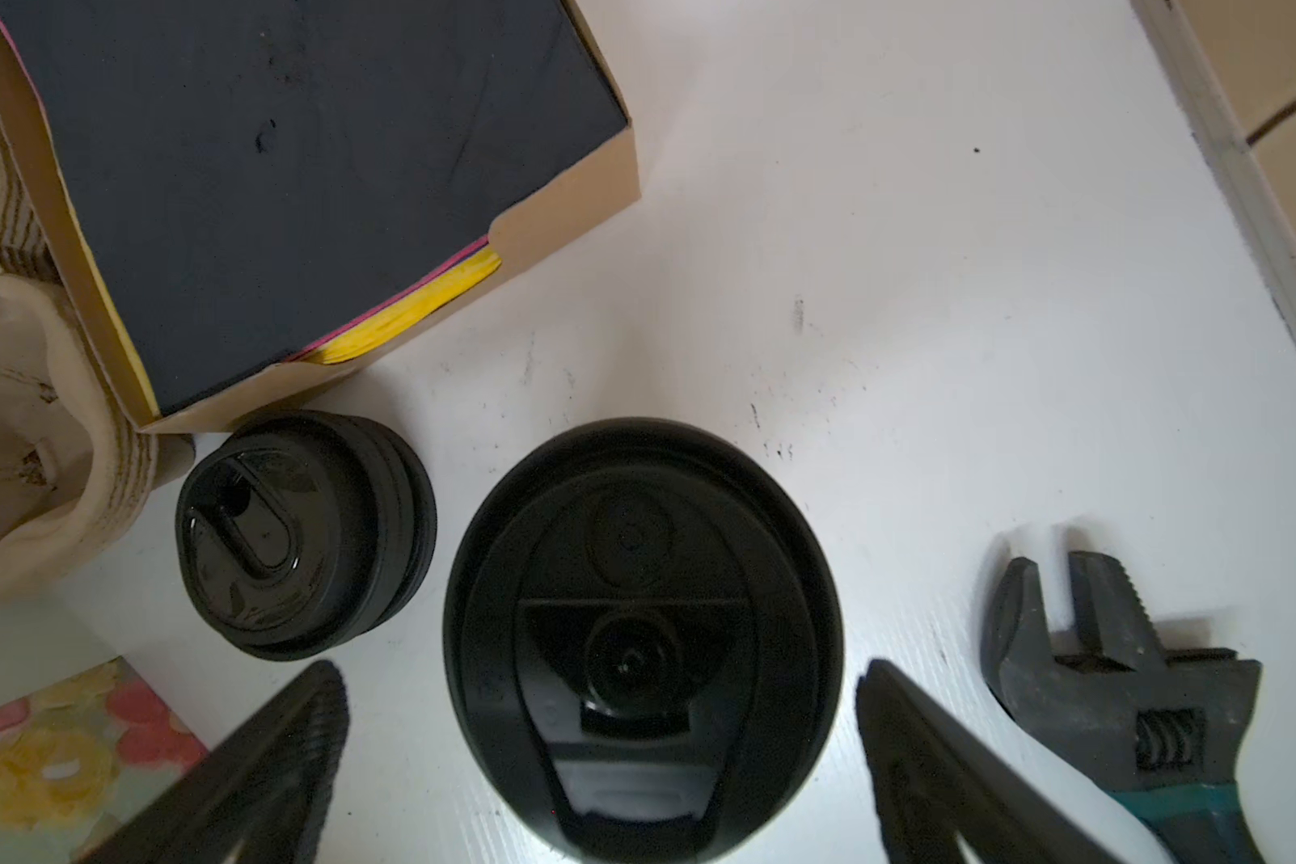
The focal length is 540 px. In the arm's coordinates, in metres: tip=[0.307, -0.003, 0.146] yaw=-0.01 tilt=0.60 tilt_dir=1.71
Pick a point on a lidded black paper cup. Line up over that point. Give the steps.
Lidded black paper cup: at (642, 632)
Where the gripper would land: (603, 672)
Error right in the image: about 0.008 m
Error up in the image: about 0.007 m
Image right, in the arm's axes = (cos(yaw), sin(yaw)) = (cos(-0.01), sin(-0.01)) = (1.000, -0.010)
Image up, in the arm's axes = (-sin(yaw), cos(yaw)) = (0.010, 1.000)
Move = error right * image right + error up * image up = 0.008 * (1.000, -0.010) + 0.007 * (0.010, 1.000) = (0.008, 0.007) m
Goal = tip + move = (0.307, -0.003) + (0.008, 0.007) = (0.315, 0.004) m
Distance to move = sqrt(0.008^2 + 0.007^2) = 0.011 m
Lined up to begin with (within 0.02 m)? 0.011 < 0.02, so yes
